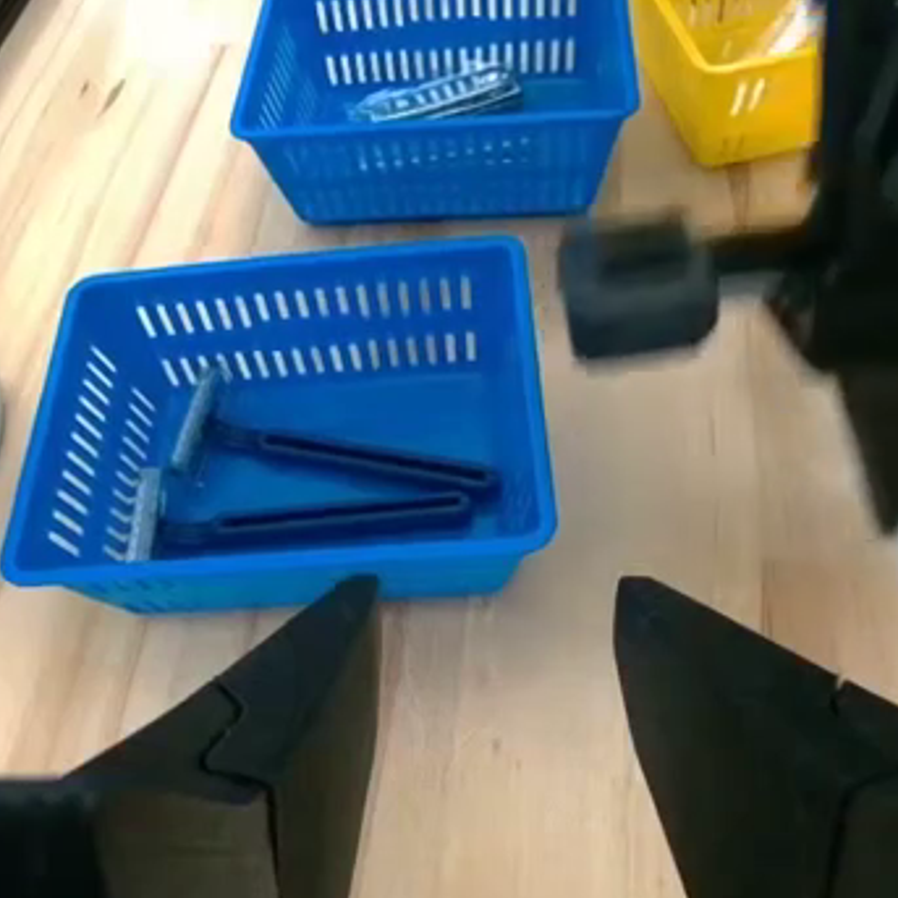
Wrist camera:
- Hey, is the blue bin at (480, 166) within 10 cm of your fingertips right now?
- no
